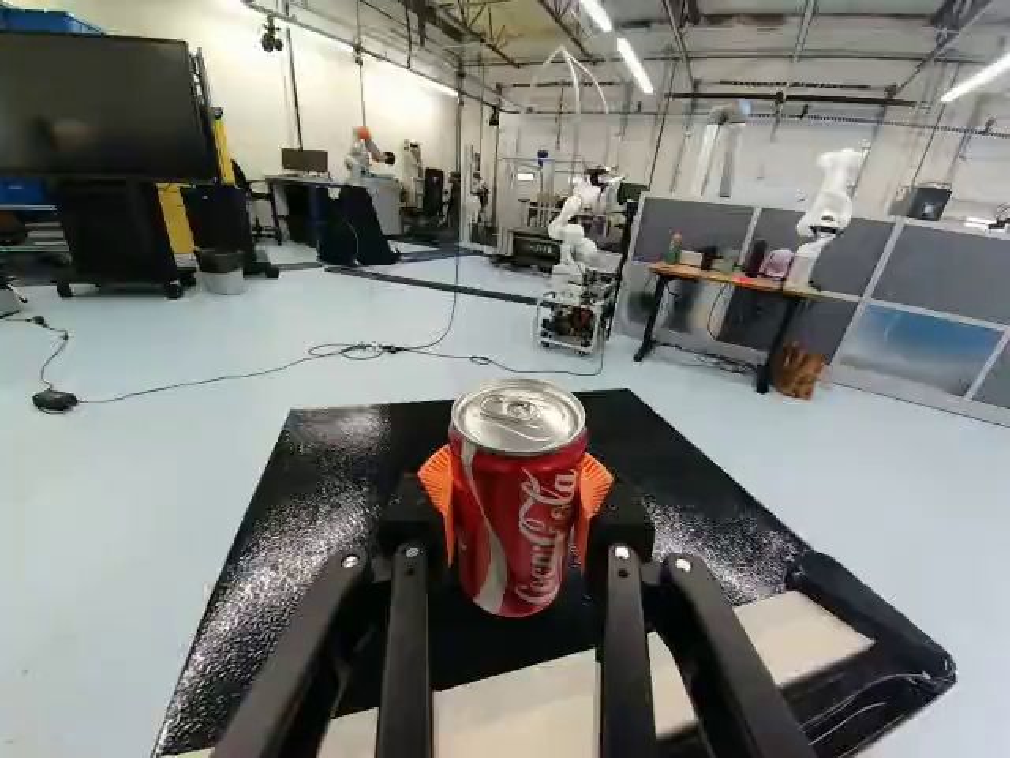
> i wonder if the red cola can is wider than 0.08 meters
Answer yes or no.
no
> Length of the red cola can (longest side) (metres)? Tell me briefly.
Roughly 0.113 meters.
